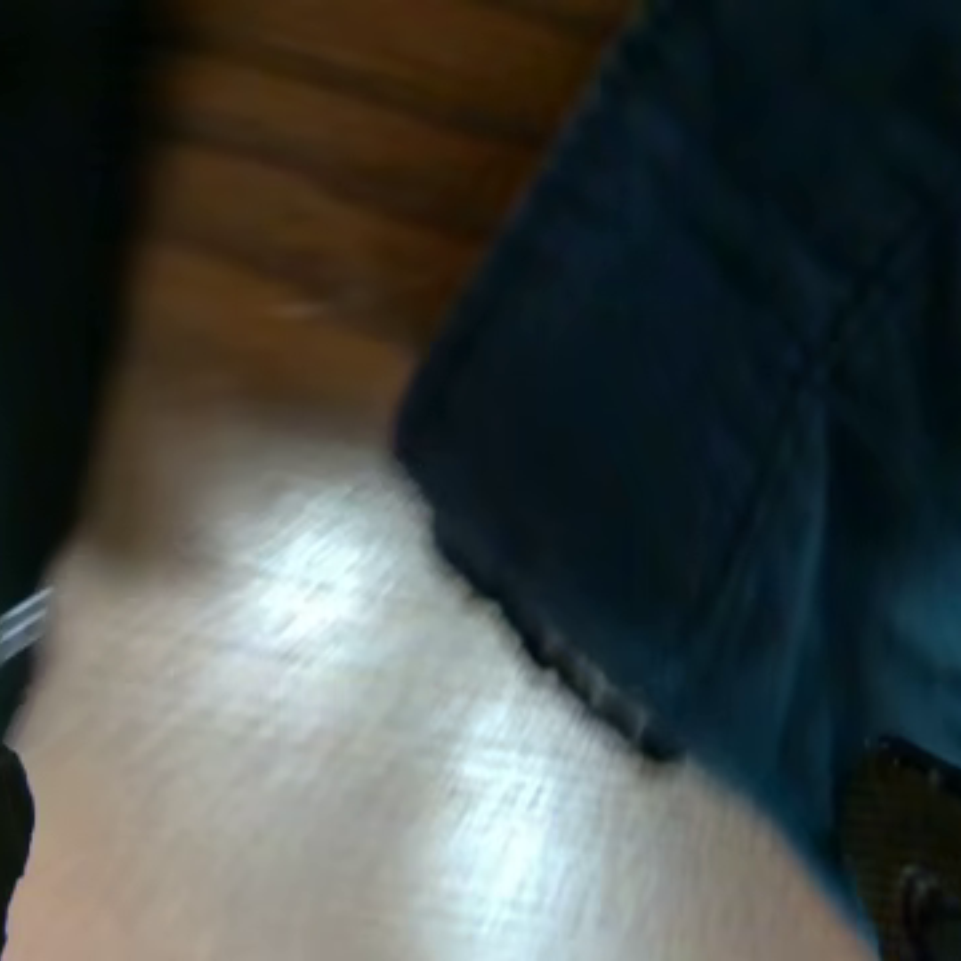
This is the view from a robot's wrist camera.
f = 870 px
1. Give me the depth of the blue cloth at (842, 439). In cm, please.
11.0 cm, roughly.
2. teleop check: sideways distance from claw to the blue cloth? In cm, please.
Looks like 5.2 cm to the right.
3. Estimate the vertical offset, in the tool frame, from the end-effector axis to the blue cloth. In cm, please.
2.9 cm up in the tool frame.
